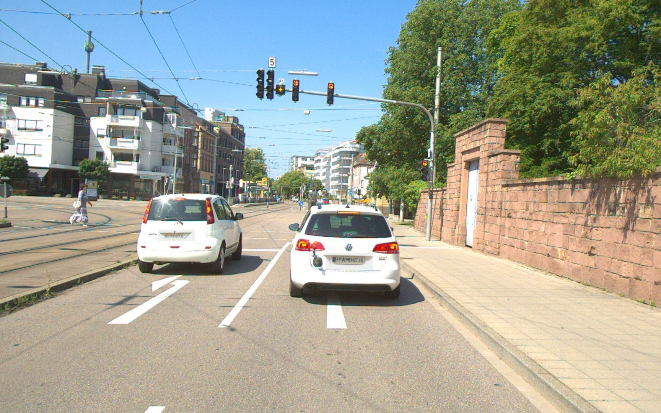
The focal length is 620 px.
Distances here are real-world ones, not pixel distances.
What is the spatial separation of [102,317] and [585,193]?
8617 millimetres

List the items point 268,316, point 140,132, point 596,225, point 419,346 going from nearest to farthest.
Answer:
point 419,346 < point 268,316 < point 596,225 < point 140,132

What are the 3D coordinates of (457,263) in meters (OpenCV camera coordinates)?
(3.00, 1.27, 14.53)

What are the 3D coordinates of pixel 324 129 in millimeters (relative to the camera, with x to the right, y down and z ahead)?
(-692, -8084, 68387)

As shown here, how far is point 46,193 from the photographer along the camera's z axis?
74.7 m

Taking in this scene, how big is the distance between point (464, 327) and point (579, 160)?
4.70 meters

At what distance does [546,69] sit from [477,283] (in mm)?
18240

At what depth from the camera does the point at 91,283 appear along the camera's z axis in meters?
10.9

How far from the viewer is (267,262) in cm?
1458

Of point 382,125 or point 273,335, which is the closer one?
point 273,335

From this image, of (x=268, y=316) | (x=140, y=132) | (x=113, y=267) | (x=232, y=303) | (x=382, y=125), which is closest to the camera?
(x=268, y=316)

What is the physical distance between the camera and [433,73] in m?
36.4

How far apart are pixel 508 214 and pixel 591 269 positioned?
204 inches

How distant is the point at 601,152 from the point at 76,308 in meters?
8.52

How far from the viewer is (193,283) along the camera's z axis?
1117 centimetres

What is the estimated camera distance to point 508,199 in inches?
648

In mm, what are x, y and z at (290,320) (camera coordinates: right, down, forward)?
(-510, 1406, 7985)

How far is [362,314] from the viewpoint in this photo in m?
8.57

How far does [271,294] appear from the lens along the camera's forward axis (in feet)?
33.0

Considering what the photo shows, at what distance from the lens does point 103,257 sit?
14122 mm

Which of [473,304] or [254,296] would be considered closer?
[473,304]

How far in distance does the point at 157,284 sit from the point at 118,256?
3920 millimetres

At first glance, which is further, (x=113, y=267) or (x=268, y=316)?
(x=113, y=267)
